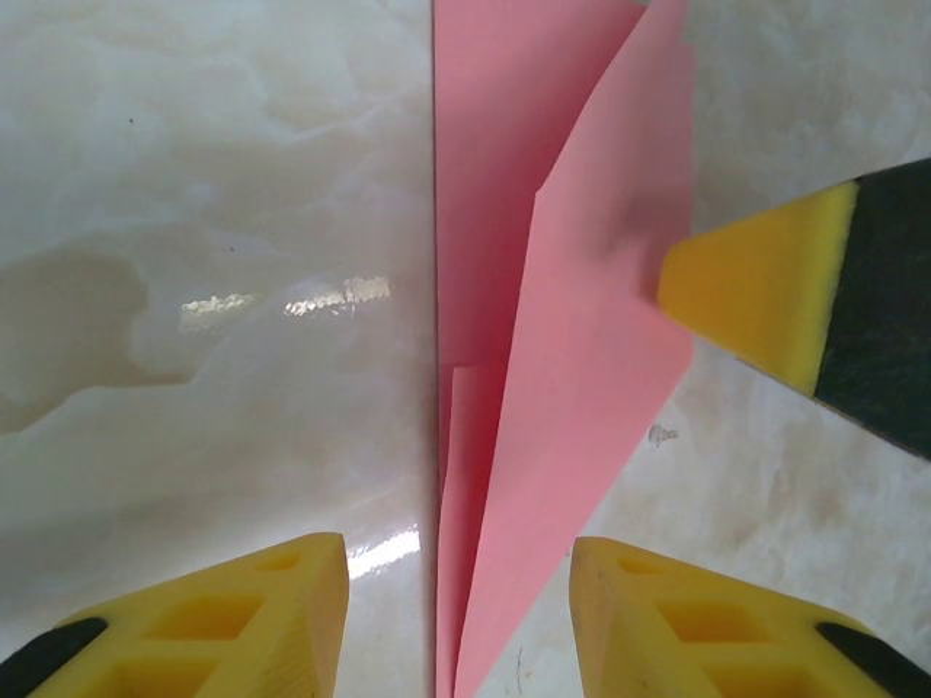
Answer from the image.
The paper at pixel 560,355, relative to the gripper: left side or right side?
a: left
b: right
b: right
Report the paper at pixel 560,355's offset above or below the gripper's aim line in the gripper's own frame.
Up 0.3 cm
